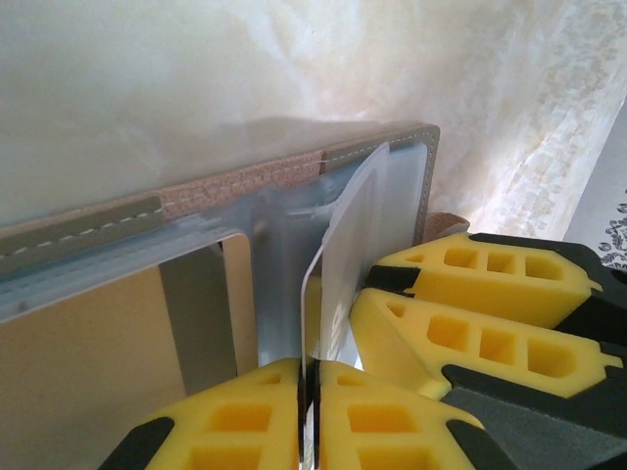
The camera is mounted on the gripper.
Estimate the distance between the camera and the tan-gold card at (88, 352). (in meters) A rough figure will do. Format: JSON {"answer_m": 0.07}
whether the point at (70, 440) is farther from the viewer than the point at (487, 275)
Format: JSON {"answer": false}
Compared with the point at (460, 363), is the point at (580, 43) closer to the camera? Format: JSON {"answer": false}
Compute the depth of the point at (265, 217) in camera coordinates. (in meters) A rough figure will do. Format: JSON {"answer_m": 0.09}
